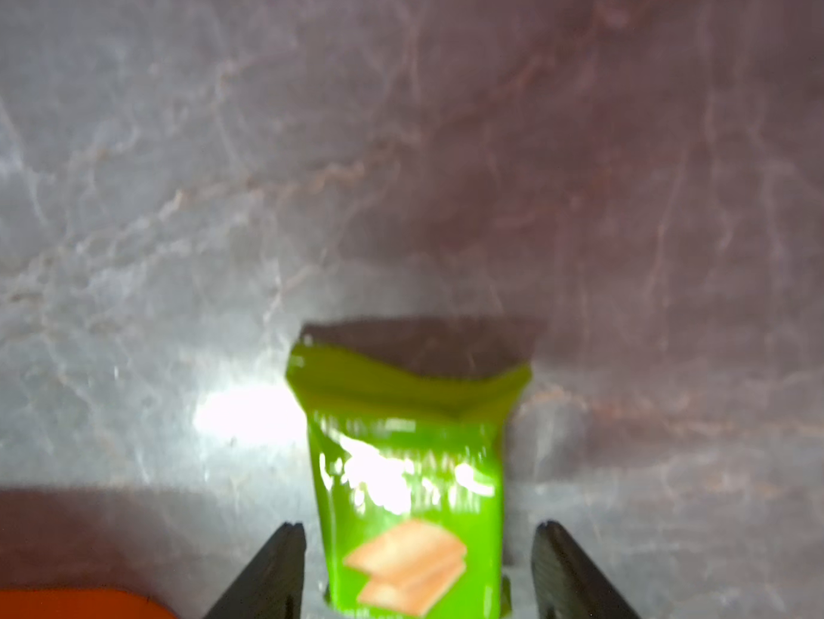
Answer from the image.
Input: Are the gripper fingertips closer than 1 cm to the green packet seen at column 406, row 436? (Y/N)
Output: N
